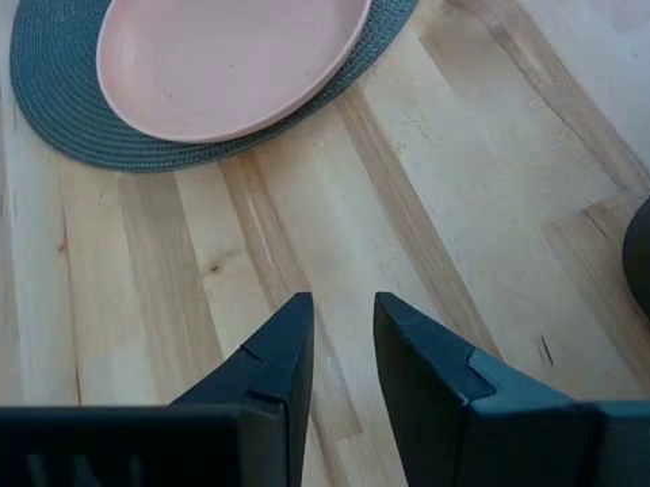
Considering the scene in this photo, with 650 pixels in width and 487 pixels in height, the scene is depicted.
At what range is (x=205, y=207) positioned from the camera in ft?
0.869

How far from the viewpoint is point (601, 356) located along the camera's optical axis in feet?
0.628

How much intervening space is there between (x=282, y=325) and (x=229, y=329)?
0.534 ft

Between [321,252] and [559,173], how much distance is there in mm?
125

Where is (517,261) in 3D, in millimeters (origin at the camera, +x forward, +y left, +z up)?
(211, -92, -9)

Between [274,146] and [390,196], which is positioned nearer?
[390,196]

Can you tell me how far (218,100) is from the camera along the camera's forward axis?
0.277 meters

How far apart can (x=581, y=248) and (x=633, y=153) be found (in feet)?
0.174

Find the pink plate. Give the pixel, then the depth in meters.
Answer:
[234, 57], 0.285 meters

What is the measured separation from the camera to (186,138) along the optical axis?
252 millimetres

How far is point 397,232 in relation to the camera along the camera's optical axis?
23.0 centimetres

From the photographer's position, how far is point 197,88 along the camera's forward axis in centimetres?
28.5

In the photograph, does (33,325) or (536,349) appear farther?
(33,325)

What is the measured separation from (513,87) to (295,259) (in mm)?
148

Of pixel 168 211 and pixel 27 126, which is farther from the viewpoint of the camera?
pixel 27 126

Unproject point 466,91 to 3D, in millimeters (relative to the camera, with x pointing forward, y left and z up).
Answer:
(242, -77, 83)

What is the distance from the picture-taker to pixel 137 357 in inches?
9.82

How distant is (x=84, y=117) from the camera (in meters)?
0.312
